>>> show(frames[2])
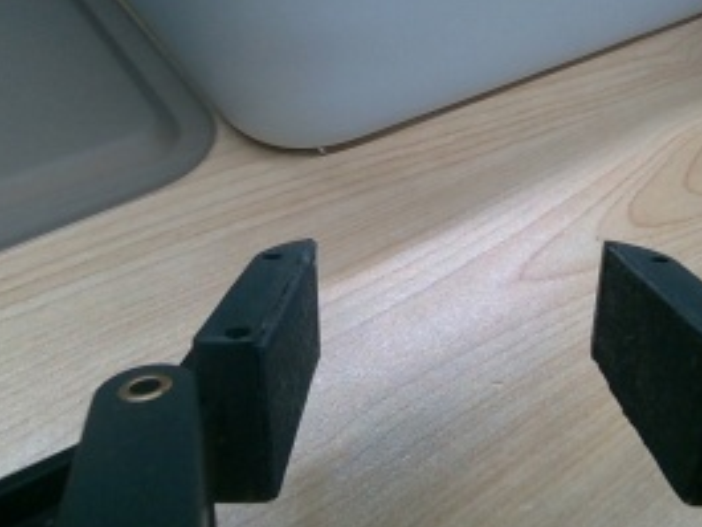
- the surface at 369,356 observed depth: 137mm
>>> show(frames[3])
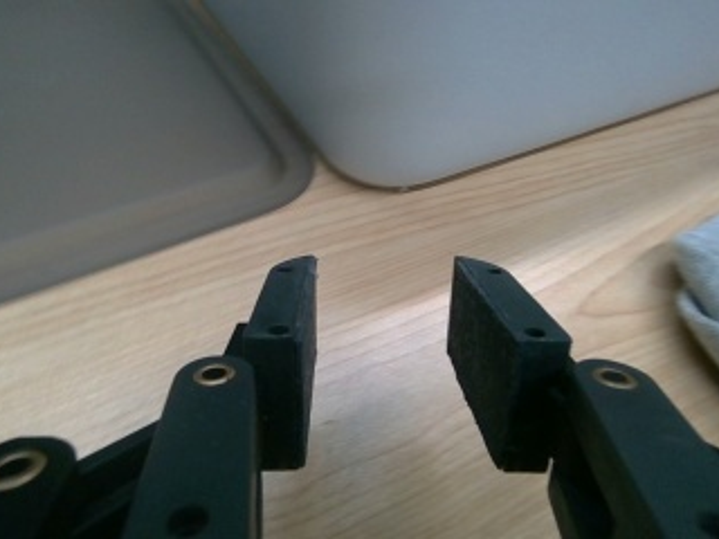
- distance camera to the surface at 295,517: 107mm
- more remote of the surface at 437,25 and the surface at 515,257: the surface at 515,257
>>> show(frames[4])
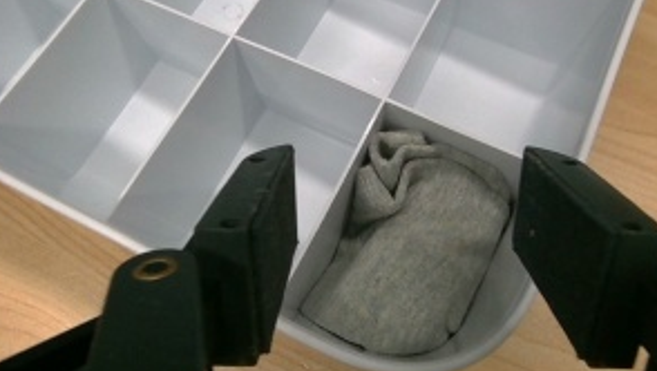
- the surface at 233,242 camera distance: 72mm
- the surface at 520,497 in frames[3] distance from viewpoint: 115mm
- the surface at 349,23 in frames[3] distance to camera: 132mm
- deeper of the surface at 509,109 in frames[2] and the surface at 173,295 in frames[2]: the surface at 509,109 in frames[2]
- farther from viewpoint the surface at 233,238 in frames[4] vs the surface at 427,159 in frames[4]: the surface at 427,159 in frames[4]
